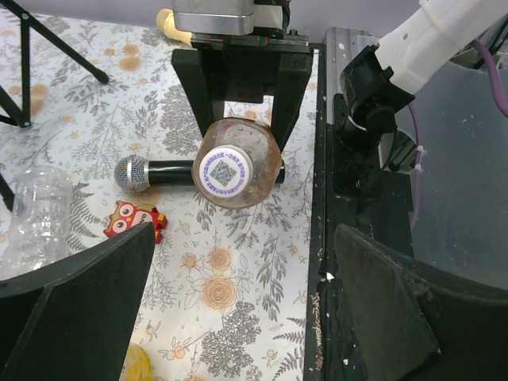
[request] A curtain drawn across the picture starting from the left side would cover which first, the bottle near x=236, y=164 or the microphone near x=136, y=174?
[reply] the microphone
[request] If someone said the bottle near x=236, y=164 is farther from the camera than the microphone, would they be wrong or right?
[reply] wrong
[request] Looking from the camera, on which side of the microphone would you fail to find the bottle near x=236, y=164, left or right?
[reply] left
